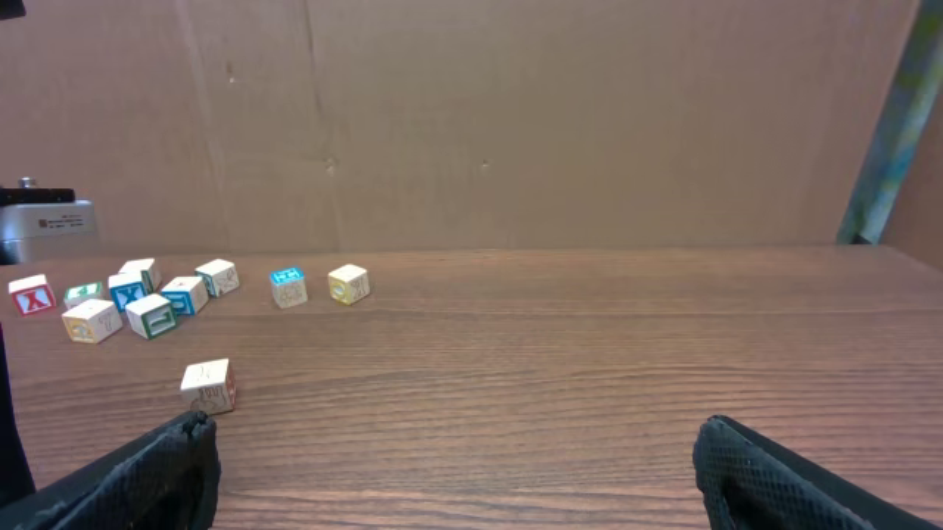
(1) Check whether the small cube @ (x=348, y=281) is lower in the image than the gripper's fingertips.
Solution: Nope.
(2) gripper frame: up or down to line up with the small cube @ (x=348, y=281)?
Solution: Down.
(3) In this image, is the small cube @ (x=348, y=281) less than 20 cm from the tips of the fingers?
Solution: Nope.
